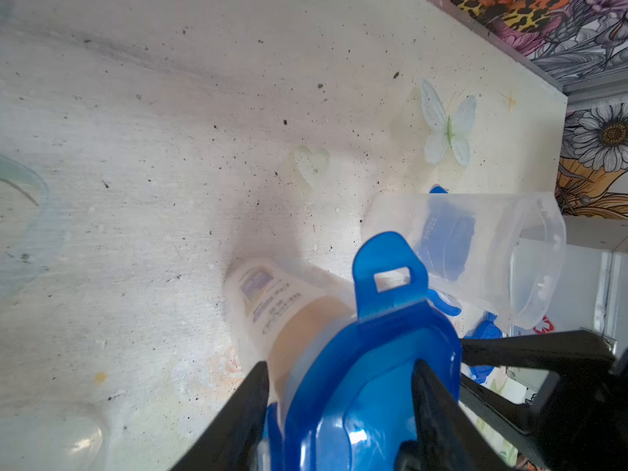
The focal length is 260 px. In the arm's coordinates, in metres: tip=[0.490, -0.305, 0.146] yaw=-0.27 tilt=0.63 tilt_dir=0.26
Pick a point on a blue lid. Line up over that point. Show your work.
Blue lid: at (349, 417)
Spot straight below the gripper: (343, 377)
Gap right in the image ≈ -0.004 m
Gap up in the image ≈ -0.004 m
Image right, in the arm's axes = (cos(yaw), sin(yaw)) = (cos(-0.27), sin(-0.27)) = (0.964, -0.267)
Image up, in the arm's axes = (-sin(yaw), cos(yaw)) = (0.267, 0.964)
Move = gap right * image right + gap up * image up = -0.004 * (0.964, -0.267) + (-0.004) * (0.267, 0.964) = (-0.005, -0.003) m
New position = tip + move = (0.490, -0.305) + (-0.005, -0.003) = (0.485, -0.308) m
Length of the move = sqrt((-0.005)^2 + (-0.003)^2) = 0.006 m
Already lined up (within 0.02 m)? 0.006 < 0.02, so yes
